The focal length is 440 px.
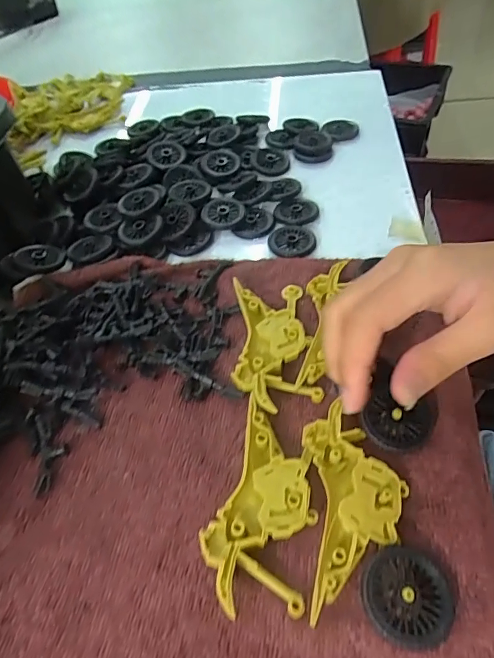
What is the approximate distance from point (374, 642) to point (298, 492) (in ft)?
0.22

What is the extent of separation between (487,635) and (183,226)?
12.66 inches

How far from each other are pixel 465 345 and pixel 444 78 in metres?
1.48

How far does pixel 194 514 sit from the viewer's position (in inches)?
8.92

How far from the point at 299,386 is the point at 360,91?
1.370 feet

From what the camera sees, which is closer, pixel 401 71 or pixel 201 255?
pixel 201 255

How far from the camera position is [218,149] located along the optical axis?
1.434 feet

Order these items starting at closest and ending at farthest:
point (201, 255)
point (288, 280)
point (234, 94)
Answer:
point (288, 280) < point (201, 255) < point (234, 94)

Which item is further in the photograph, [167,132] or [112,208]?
[167,132]

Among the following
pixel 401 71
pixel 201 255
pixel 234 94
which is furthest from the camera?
pixel 401 71

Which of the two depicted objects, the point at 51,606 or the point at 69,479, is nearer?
the point at 51,606

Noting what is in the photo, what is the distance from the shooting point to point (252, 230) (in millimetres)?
366

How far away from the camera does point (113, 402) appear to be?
0.28 meters

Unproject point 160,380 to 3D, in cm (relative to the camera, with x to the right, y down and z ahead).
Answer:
(-5.5, 3.3, 28.1)

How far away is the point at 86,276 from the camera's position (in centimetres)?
33.5

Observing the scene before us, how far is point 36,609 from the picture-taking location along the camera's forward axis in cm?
20.8

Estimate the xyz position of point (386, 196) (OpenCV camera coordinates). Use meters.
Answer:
(0.122, -0.116, 0.385)

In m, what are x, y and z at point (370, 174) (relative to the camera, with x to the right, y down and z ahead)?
(0.114, -0.144, 0.409)

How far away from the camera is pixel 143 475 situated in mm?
244

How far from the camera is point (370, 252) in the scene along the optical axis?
1.126 ft

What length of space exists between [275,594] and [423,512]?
0.268 ft

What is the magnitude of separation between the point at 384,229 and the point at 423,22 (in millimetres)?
2242

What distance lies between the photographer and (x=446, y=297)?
20.0 centimetres
